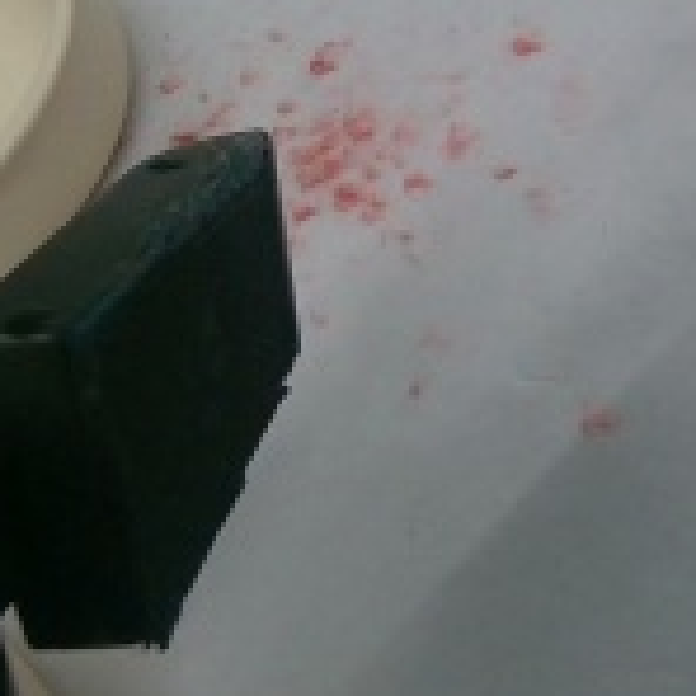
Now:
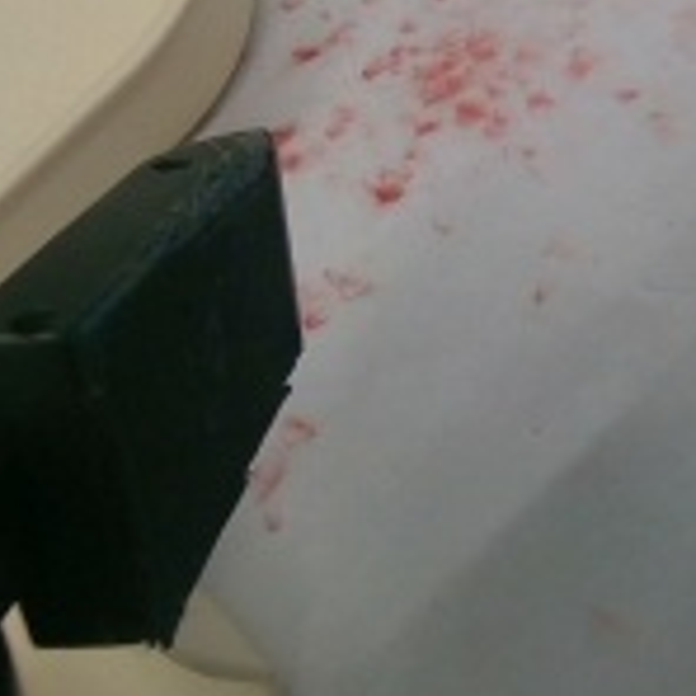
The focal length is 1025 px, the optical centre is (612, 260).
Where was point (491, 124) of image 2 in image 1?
[368, 208]
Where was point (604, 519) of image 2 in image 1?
[480, 627]
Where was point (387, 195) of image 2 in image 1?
hidden
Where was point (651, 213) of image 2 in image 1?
[528, 299]
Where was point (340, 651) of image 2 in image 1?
out of view
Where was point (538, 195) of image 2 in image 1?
[415, 282]
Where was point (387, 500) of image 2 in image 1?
[262, 613]
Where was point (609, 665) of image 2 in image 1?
out of view
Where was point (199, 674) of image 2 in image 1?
out of view
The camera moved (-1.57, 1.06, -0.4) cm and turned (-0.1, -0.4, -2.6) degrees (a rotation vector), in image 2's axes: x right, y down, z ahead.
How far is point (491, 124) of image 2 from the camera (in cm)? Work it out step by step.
In image 1: (368, 208)
Lens distortion: small
With the camera's turn undone = (368, 208) rotated by (0.1, 0.4, 2.6) degrees = (378, 195)
Parallax in x = 378 − 491 = -113 px
Pixels from centre = 378 − 612 = -234 px
Depth = (focal length × move right − pixels from centre × move ahead) ÷ parallax = (1025 × (-1.57) − (-234) × (-0.4)) ÷ (-113) = (-1609.25 − 93.6) ÷ (-113) = -1702.85 ÷ (-113) = 15.1 cm
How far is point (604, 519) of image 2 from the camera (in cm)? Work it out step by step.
In image 1: (480, 627)
Lens distortion: small
With the camera's turn undone = (480, 627) rotated by (0.1, 0.4, 2.6) degrees = (471, 618)
Parallax in x = 471 − 604 = -133 px
Pixels from centre = 471 − 612 = -141 px
Depth = (focal length × move right − pixels from centre × move ahead) ÷ parallax = (1025 × (-1.57) − (-141) × (-0.4)) ÷ (-133) = (-1609.25 − 56.4) ÷ (-133) = -1665.65 ÷ (-133) = 12.5 cm
